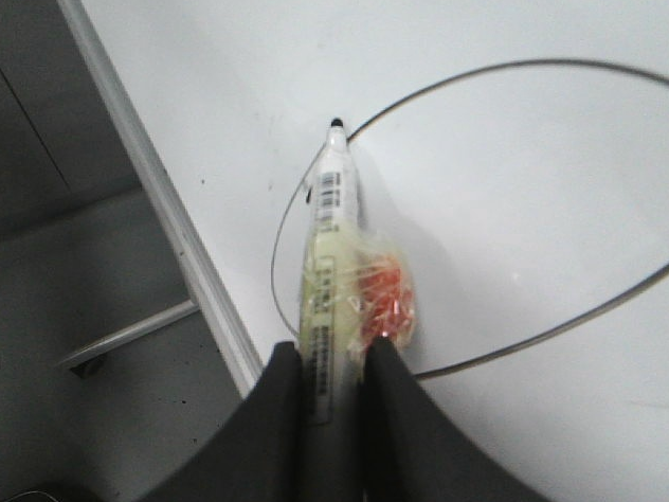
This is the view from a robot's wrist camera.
Checking the spot at (634, 216) against the spot at (7, 379), the farther from the camera turns out to be the spot at (7, 379).
The spot at (532, 317) has a depth from the camera of 142 millimeters.
The depth at the spot at (535, 357) is 143 millimeters.
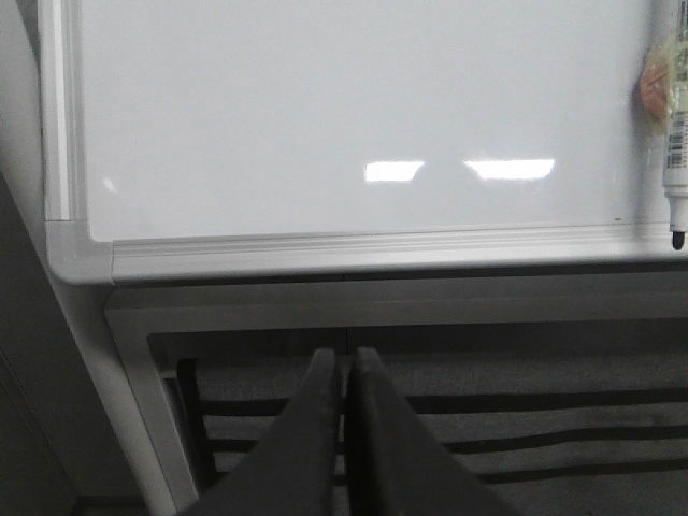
Checking the spot at (327, 59) against the spot at (427, 409), the farther from the camera turns out to be the spot at (427, 409).
The spot at (221, 211) has a depth from the camera of 256 millimeters.
The depth at the spot at (215, 110) is 253 millimeters.
